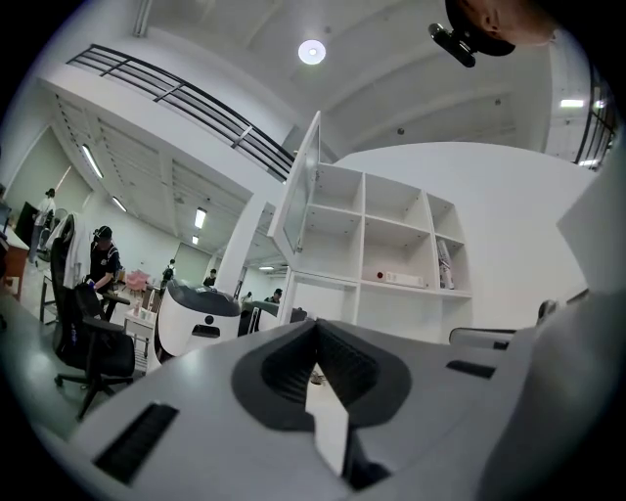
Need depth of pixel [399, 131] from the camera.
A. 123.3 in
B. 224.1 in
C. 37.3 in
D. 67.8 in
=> A
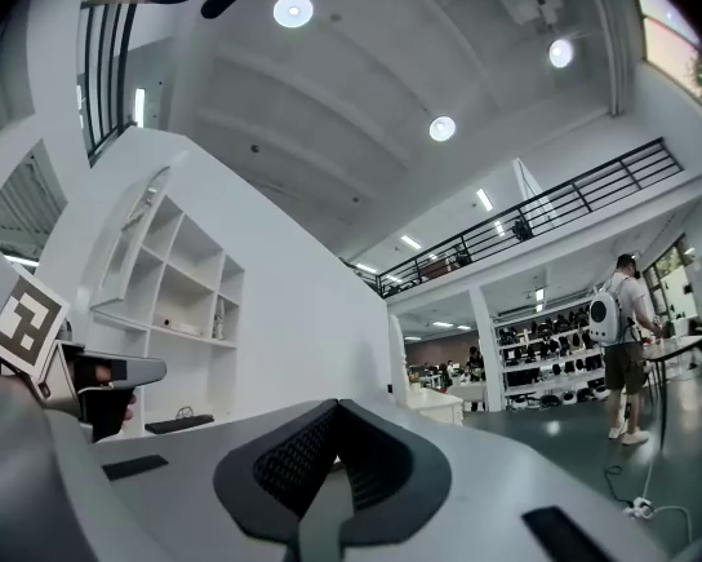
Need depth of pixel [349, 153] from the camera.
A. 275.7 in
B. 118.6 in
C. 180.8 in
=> C
